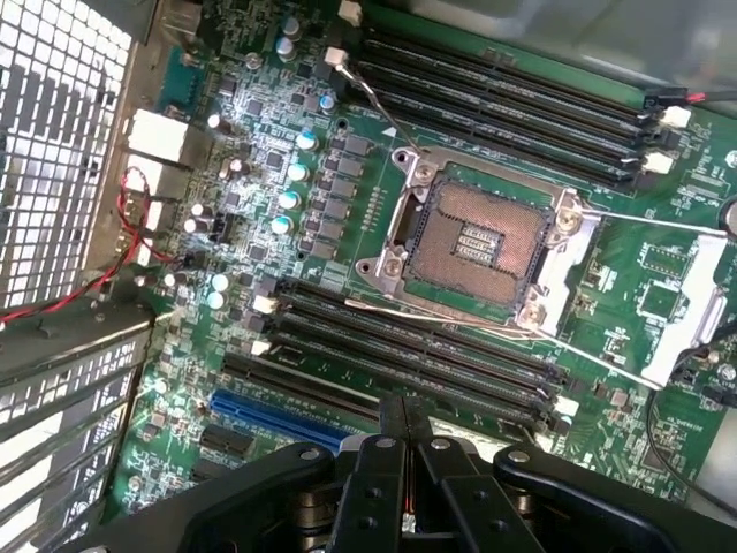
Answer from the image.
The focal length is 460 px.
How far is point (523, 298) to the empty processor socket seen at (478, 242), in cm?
3.4 cm

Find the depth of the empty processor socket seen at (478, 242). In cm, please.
21.7 cm

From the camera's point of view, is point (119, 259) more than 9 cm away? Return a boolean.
true

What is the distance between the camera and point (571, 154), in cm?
20.9 cm

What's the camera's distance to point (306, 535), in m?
0.099 m

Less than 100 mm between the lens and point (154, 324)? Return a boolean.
false

